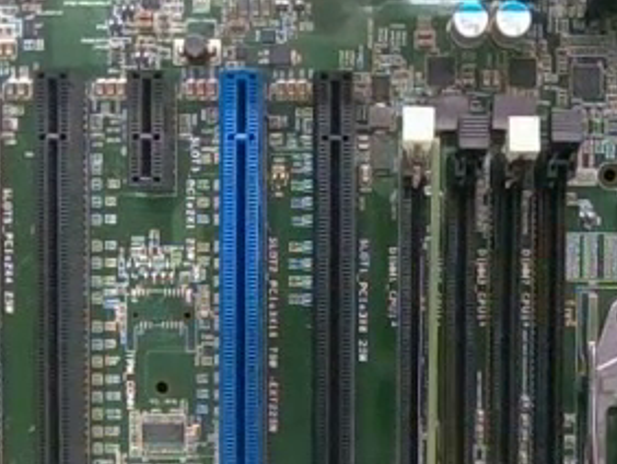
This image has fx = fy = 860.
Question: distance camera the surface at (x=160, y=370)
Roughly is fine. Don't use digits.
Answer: twenty centimetres

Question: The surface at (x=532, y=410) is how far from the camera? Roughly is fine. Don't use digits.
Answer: nineteen centimetres

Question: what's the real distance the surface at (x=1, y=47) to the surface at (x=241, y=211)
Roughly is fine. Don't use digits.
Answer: seven centimetres

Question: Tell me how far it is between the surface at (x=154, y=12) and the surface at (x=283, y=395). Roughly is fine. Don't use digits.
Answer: nine centimetres

